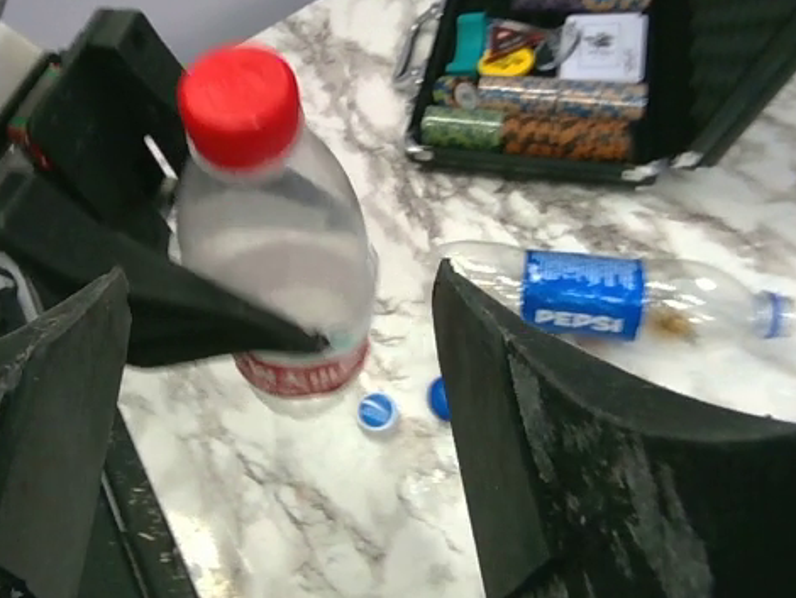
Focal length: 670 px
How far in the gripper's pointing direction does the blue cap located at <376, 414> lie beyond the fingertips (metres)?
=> ~0.106 meters.
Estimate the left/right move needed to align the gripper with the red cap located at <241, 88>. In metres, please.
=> Left by 0.010 meters.
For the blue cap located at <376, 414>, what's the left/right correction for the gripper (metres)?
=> Right by 0.056 meters.
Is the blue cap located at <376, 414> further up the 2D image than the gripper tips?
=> No.
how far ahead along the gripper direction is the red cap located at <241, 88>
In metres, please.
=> ~0.046 meters.
